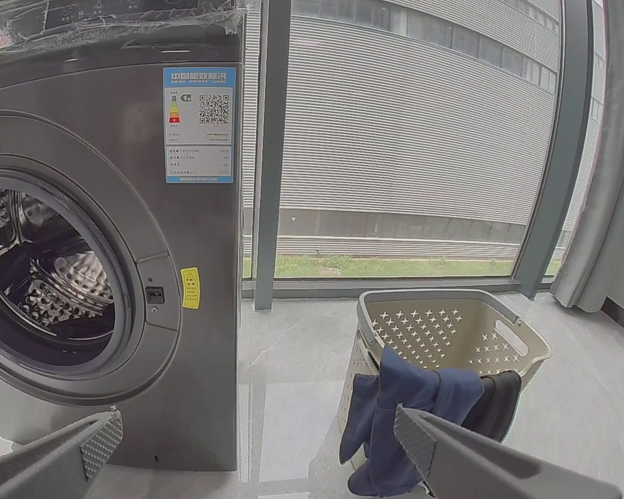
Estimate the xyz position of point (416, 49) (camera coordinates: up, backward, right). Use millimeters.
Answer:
(768, -1011, 430)

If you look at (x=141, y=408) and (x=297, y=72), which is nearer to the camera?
(x=141, y=408)

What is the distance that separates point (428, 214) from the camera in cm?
132.6

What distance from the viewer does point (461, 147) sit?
1229 mm

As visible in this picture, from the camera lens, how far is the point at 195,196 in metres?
0.276

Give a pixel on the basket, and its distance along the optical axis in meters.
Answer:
[456,330], 0.731 meters

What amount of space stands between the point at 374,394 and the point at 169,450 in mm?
397

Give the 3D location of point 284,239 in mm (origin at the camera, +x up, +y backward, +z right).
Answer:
(42, -1197, -110)

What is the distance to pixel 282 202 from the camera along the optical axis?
1135 millimetres

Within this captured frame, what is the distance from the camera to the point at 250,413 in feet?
2.225

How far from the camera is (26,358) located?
308 mm

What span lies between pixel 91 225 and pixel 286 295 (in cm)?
96.9

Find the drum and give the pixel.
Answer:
(37, 269)

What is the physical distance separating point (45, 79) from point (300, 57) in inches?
36.38

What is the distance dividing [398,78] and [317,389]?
1.125 m

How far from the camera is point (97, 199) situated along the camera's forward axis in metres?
0.259

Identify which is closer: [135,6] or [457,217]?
[135,6]

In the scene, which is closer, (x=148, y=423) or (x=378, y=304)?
(x=148, y=423)

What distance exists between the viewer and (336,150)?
1.102 meters
